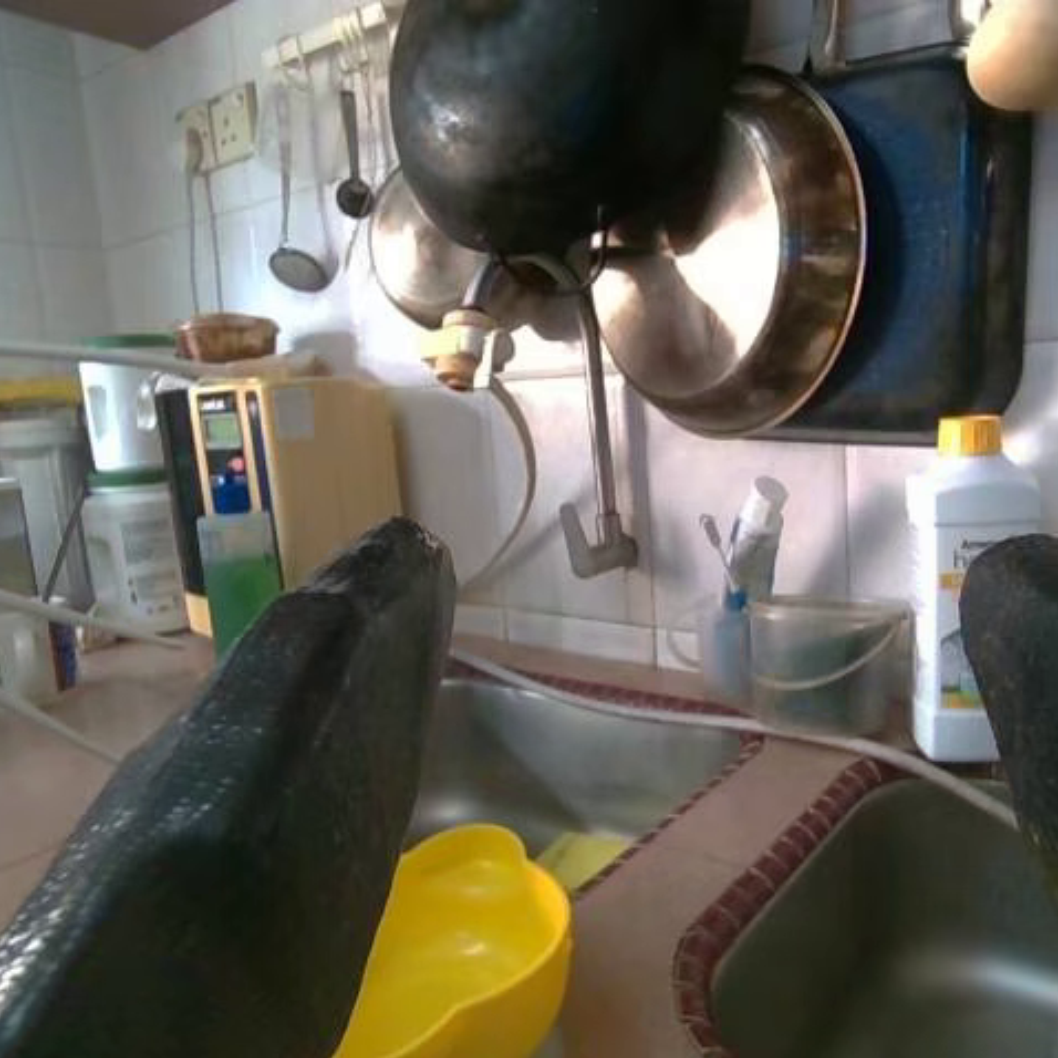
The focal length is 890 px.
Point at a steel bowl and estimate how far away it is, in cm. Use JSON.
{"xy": [729, 286], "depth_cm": 63.5}
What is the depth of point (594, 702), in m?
0.773
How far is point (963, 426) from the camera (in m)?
0.578
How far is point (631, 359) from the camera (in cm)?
73.0
